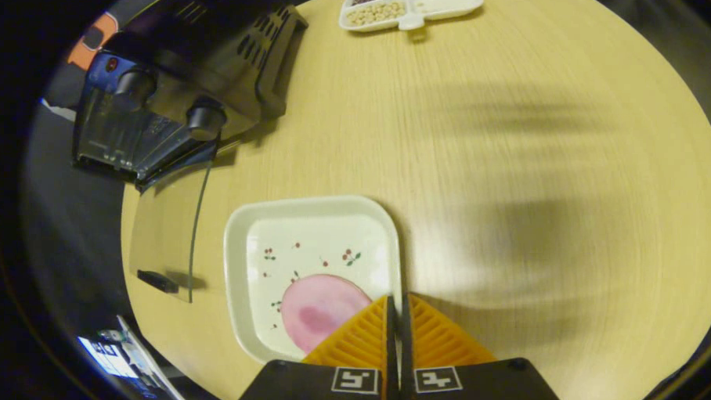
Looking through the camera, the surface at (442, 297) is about 12.9 centimetres away.
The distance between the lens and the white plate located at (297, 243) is 17.3 centimetres.
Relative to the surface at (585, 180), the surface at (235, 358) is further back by 9.1 centimetres.
